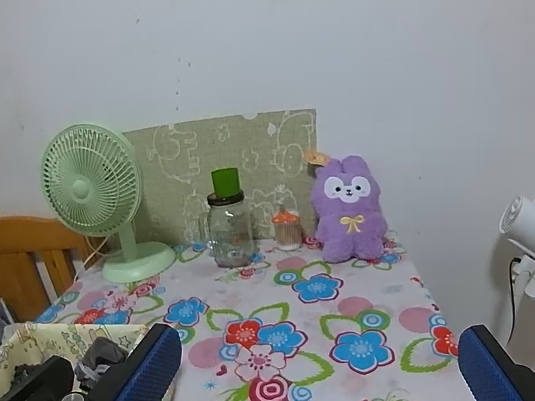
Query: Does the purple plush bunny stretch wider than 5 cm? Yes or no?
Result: Yes.
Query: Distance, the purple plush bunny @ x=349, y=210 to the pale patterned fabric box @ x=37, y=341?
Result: 56.0 cm.
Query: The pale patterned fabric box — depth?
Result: 31.7 cm.
